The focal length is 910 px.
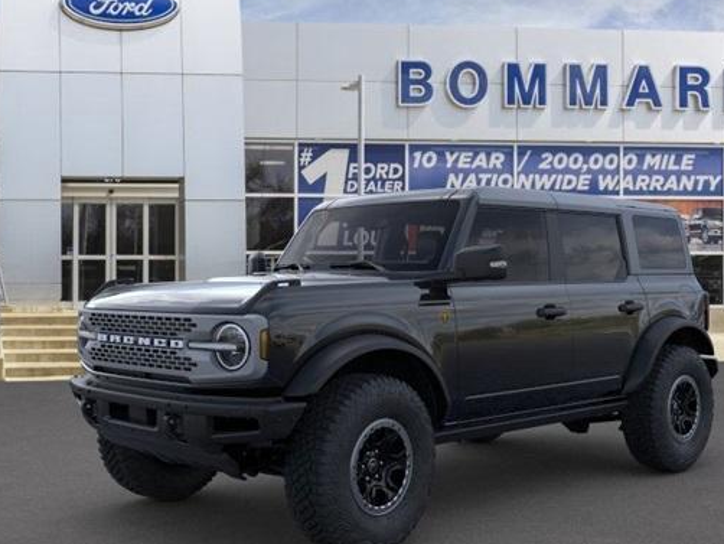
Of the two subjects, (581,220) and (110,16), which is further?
(110,16)

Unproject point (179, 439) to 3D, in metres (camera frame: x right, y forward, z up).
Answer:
(-0.93, 4.67, -0.86)

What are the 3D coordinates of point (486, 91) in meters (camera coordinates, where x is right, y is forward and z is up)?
(2.73, 19.83, 3.94)

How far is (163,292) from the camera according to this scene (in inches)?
202

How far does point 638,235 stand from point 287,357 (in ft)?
11.6

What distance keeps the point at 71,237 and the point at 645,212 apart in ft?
49.9

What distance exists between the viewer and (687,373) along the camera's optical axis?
6.92 metres

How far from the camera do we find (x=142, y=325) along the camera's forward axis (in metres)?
5.04

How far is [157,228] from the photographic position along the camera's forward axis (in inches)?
795

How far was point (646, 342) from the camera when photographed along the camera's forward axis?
6614 millimetres

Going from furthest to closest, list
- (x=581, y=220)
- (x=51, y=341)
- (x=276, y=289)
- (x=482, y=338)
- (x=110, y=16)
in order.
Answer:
(x=110, y=16), (x=51, y=341), (x=581, y=220), (x=482, y=338), (x=276, y=289)

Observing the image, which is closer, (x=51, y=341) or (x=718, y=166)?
(x=51, y=341)

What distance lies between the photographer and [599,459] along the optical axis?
7.41 m

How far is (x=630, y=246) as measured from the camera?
22.5 ft

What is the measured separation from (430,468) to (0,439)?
5153 mm

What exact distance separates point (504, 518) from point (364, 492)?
1239mm

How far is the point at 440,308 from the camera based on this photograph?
5.29 metres

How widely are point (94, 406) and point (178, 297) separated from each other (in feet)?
2.98

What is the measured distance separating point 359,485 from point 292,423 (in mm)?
570

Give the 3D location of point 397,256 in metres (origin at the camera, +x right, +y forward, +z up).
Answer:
(0.22, 5.75, 0.10)

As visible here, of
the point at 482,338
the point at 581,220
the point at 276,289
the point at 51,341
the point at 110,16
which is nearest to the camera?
the point at 276,289

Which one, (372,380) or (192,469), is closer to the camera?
(372,380)

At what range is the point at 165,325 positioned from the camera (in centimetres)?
488
